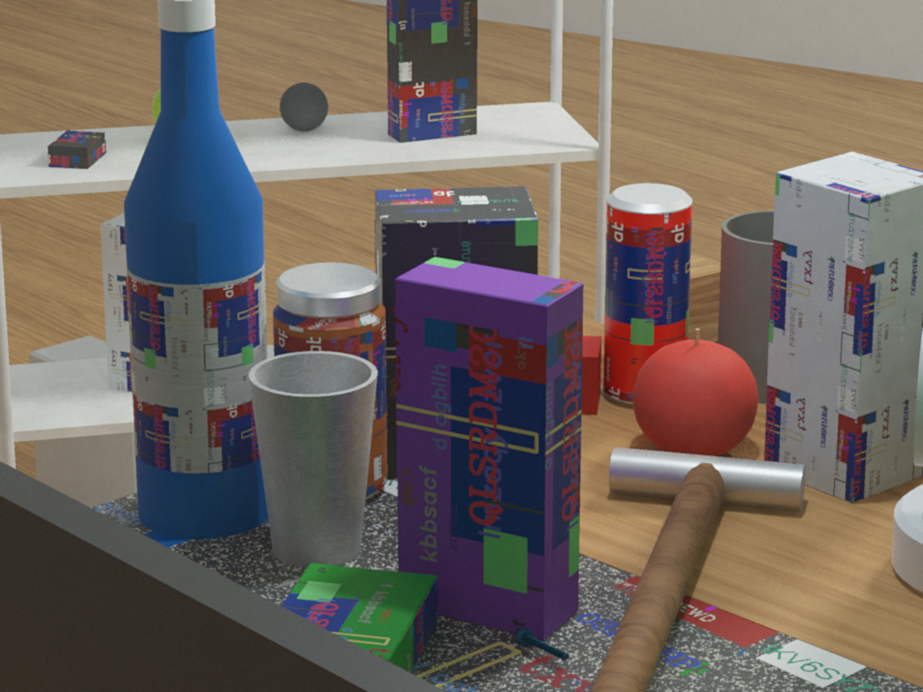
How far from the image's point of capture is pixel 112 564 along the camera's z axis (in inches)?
40.38

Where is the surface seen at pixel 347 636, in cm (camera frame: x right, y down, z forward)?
(-5.6, 14.3, 131.6)

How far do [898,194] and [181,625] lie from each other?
63.3 centimetres

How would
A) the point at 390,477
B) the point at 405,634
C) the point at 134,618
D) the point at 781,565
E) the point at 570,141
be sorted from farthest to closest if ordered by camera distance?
1. the point at 570,141
2. the point at 390,477
3. the point at 781,565
4. the point at 405,634
5. the point at 134,618

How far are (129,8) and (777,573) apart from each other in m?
4.620

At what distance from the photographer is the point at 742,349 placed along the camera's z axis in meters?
1.685

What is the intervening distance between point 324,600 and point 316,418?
0.112 meters

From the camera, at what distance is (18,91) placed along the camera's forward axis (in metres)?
5.221

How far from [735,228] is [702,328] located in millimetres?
99

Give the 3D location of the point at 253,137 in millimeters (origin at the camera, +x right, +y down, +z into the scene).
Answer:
(-225, -226, 2890)

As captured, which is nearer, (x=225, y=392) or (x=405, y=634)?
(x=405, y=634)

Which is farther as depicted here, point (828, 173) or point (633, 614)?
point (828, 173)

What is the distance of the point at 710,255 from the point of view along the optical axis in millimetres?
4253

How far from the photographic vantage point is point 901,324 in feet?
5.007

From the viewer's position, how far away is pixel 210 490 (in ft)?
4.877

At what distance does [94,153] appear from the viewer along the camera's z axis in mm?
2788

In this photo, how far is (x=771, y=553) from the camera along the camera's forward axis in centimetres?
147.6
